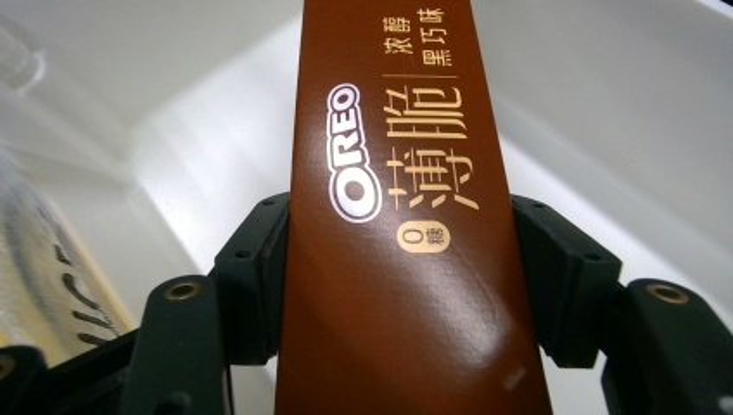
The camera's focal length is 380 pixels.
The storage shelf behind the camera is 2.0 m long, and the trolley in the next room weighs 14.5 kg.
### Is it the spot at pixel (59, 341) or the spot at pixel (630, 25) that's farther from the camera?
That's the spot at pixel (630, 25).

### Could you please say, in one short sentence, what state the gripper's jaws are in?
The jaws are closed against both sides of the brown box.

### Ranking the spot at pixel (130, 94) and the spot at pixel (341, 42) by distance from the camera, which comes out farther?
It's the spot at pixel (130, 94).

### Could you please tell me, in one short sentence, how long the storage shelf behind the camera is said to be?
The storage shelf is 2.0 m long.

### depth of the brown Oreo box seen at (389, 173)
I'd estimate 9 cm.

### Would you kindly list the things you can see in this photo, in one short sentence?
I can see a brown Oreo box, a black gripper, a white container and part of a pale yellow item with dark lettering.

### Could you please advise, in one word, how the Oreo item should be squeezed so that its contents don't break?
Gently

